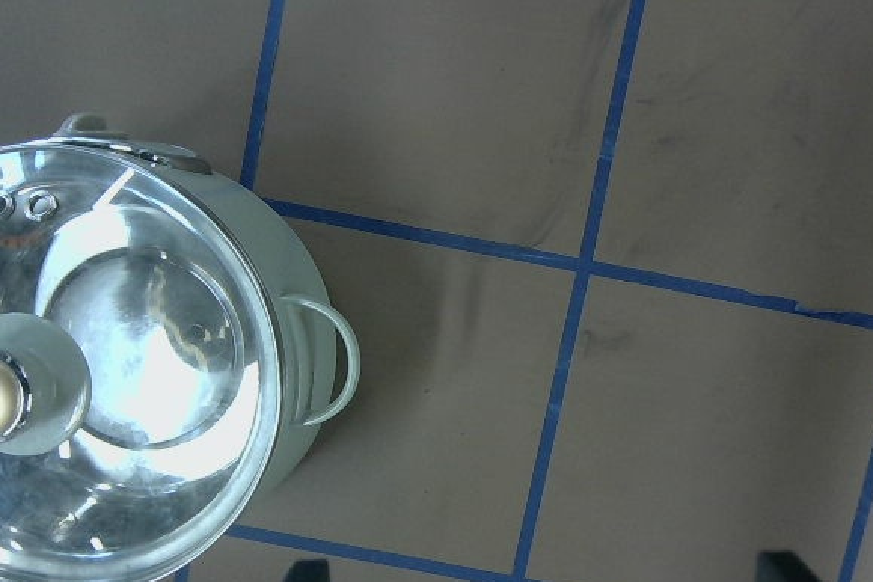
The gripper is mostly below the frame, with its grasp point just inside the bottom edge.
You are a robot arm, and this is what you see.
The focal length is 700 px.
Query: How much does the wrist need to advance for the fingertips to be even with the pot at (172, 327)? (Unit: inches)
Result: about 10.1 in
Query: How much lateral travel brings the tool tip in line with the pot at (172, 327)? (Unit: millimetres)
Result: 198 mm to the left
